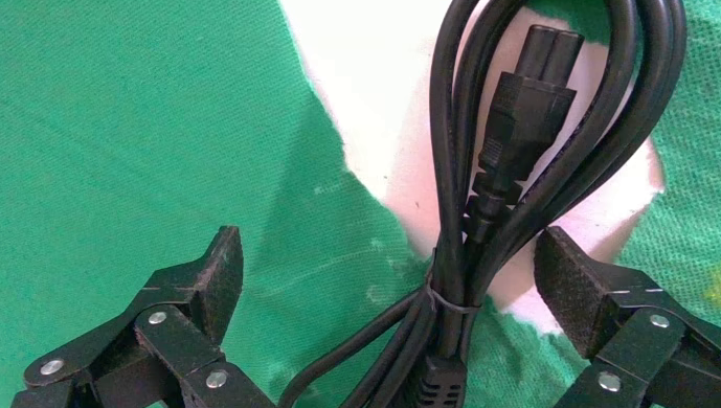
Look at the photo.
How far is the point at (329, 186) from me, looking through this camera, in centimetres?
around 17.8 cm

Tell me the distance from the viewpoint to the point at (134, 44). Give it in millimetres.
around 183 mm

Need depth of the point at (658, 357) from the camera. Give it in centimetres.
around 9.1 cm

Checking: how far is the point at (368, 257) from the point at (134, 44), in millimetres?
around 127 mm

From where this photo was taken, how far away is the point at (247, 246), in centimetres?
around 20.1 cm

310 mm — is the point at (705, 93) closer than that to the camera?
yes

